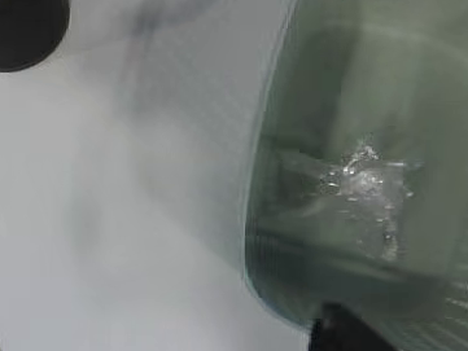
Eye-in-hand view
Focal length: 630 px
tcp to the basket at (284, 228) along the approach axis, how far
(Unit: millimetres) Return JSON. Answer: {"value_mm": 227}
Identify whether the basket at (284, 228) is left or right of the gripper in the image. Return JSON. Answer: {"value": "right"}
